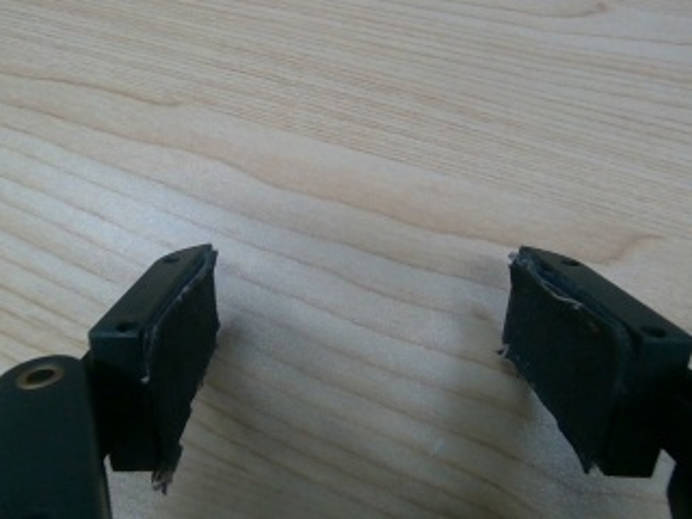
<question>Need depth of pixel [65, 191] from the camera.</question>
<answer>12.3cm</answer>
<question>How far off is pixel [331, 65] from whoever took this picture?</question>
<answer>15.1cm</answer>
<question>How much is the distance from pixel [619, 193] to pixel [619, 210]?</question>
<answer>0.6cm</answer>
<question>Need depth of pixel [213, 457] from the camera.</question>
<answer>9.5cm</answer>
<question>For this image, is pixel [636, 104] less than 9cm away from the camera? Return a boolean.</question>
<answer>false</answer>
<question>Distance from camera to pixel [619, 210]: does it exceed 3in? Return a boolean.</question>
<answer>true</answer>
